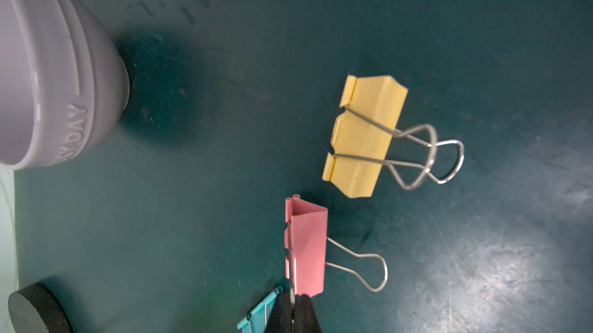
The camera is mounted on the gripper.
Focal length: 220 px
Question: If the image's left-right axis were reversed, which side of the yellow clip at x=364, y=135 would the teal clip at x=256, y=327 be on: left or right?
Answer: right

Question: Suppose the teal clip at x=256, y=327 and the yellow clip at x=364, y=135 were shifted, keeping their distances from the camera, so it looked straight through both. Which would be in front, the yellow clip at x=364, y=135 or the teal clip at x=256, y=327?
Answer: the yellow clip

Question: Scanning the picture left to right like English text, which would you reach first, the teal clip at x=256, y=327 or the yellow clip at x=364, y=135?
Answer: the teal clip

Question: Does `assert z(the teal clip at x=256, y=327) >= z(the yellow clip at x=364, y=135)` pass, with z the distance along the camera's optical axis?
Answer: yes

